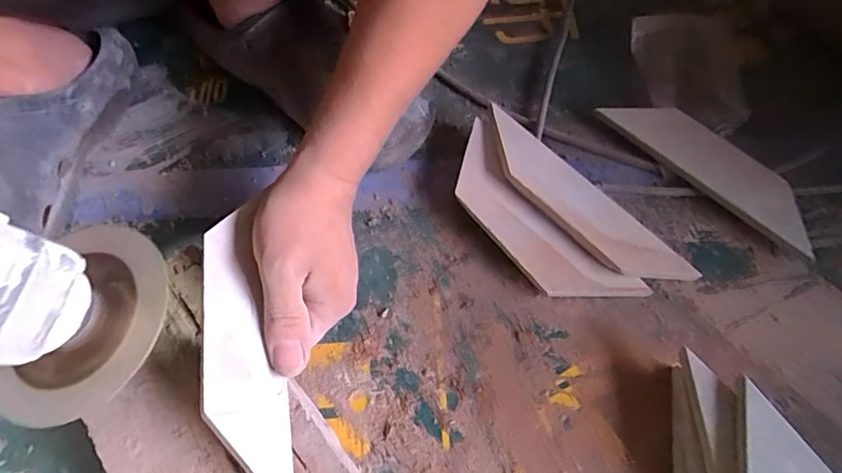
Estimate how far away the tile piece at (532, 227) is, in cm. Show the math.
Endpoints: (474, 119), (647, 295)
Actual size: about 18.2 cm
Size in pixels = sqrt((647 - 474)^2 + (295 - 119)^2) = 247 px
Focal length: about 470 px
Depth = focal length * actual size / size in pixels = 470 * 18.2 / 247 = 34.6 cm
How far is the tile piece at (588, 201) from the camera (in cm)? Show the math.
Endpoints: (491, 108), (698, 279)
Actual size: about 19.8 cm
Size in pixels = sqrt((698 - 491)^2 + (279 - 108)^2) = 268 px
Depth = focal length * actual size / size in pixels = 470 * 19.8 / 268 = 34.7 cm
